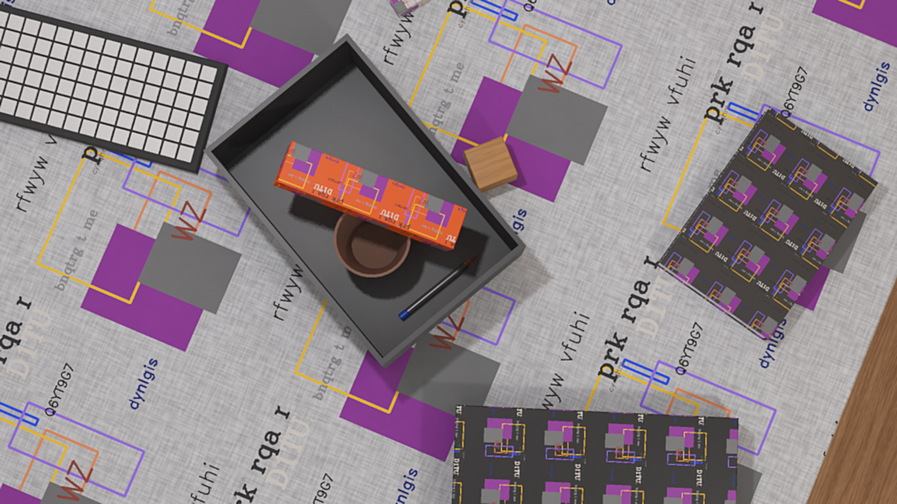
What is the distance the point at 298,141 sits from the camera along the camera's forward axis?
193.3 centimetres

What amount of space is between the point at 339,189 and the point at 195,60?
271 mm

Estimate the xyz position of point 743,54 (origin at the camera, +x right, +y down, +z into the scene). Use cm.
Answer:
(33.9, -22.6, 194.6)

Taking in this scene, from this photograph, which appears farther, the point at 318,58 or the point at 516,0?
the point at 516,0

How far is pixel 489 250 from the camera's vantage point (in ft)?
6.309

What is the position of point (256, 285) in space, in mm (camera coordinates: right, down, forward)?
(-217, 39, 1922)

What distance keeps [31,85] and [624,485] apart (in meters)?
0.804

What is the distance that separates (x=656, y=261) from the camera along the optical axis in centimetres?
192.5

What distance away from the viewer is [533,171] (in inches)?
76.13

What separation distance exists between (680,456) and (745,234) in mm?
259

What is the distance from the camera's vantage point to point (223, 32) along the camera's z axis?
1.947 m

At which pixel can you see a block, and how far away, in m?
[490,164], 1.887 m

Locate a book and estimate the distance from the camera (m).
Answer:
(767, 224), 1.896 m

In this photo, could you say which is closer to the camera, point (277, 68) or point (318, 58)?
point (318, 58)

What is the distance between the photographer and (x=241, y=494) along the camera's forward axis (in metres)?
1.902

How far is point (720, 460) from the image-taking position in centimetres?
185.0

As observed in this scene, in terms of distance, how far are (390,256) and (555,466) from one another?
0.301 meters

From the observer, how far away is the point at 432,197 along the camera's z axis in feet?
5.934
